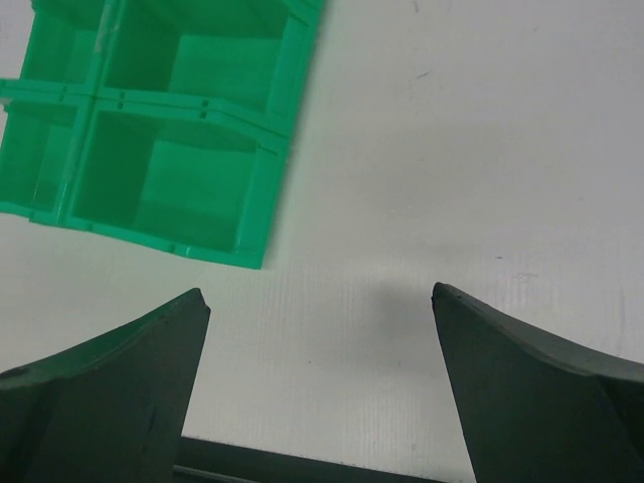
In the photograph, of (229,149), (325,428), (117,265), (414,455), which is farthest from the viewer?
(117,265)

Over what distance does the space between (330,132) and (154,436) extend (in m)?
0.315

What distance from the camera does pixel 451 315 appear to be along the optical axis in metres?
0.130

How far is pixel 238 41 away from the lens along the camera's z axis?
15.93 inches

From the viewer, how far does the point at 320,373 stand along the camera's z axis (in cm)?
34.9

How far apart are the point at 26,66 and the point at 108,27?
161mm

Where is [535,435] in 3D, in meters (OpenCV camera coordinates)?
(0.043, 0.038, 0.079)

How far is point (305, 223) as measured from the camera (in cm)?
36.7

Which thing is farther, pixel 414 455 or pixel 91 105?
pixel 91 105

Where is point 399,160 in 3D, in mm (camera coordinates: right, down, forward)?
(68, -77, 348)

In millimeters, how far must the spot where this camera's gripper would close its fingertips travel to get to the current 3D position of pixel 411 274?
201

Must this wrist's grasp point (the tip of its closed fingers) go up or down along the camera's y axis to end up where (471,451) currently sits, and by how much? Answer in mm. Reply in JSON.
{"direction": "down", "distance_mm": 43}

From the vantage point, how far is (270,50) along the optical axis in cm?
39.3

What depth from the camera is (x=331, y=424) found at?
341 mm

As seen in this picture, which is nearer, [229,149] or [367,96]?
[367,96]

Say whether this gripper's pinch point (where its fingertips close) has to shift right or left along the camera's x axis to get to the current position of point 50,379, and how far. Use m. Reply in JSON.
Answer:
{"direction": "left", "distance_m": 0.045}

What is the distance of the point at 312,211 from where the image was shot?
36.7 cm

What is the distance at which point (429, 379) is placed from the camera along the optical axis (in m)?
0.323

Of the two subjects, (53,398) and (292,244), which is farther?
(292,244)

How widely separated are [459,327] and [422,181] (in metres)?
0.238

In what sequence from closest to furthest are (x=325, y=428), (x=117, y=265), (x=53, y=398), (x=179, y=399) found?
(x=53, y=398)
(x=179, y=399)
(x=325, y=428)
(x=117, y=265)

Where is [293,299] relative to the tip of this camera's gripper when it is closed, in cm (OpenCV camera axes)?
(-2.6, 3.1, 21.4)

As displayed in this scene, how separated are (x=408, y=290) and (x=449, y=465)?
0.468ft

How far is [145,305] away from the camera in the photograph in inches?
16.07

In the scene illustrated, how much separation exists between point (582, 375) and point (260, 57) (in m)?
0.407

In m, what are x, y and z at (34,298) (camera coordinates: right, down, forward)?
(-0.336, 0.060, 0.452)

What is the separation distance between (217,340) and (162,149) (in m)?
0.212
